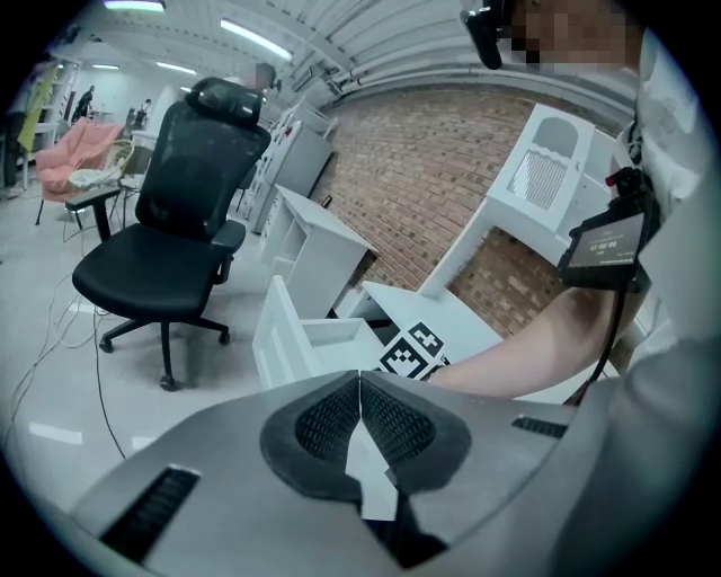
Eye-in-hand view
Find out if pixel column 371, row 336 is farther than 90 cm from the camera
No
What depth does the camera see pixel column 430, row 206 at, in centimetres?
104.1 cm
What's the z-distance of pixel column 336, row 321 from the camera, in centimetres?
47.2 cm
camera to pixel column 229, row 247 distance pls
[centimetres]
41.5 cm
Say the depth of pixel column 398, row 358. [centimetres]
21.8 cm
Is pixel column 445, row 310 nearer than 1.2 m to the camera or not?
Yes
